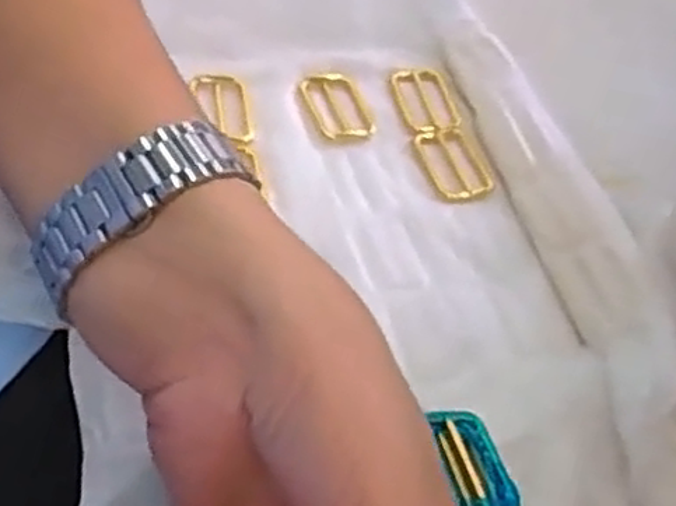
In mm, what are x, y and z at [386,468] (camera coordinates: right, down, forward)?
(12, 54, 232)

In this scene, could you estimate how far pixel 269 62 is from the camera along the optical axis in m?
0.485

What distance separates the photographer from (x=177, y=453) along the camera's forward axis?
25.7 centimetres

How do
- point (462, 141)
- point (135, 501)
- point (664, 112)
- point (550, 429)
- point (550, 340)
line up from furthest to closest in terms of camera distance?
point (664, 112) → point (462, 141) → point (550, 340) → point (550, 429) → point (135, 501)

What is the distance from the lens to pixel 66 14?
286 millimetres

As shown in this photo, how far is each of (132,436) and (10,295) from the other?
131 mm

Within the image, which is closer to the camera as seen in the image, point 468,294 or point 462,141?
point 468,294

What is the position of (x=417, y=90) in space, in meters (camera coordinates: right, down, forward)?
(0.042, -0.087, 0.493)

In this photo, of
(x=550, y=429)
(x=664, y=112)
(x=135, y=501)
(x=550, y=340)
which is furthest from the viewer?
(x=664, y=112)

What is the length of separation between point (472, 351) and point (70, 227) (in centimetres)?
19.7

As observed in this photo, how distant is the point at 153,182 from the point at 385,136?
0.777 feet

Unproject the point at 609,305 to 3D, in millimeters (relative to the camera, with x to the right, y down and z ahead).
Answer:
(117, 23, 405)

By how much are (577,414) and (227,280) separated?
0.638 feet

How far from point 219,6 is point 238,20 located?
0.045 feet

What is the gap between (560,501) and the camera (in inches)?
13.87

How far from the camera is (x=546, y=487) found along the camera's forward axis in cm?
35.3

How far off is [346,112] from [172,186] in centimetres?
23.5

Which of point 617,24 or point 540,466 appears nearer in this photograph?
point 540,466

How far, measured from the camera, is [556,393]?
0.384 metres

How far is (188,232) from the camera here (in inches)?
9.59

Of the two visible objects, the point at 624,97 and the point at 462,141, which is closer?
the point at 462,141

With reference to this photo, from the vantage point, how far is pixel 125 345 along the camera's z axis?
0.249 m

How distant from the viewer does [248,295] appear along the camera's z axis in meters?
0.240
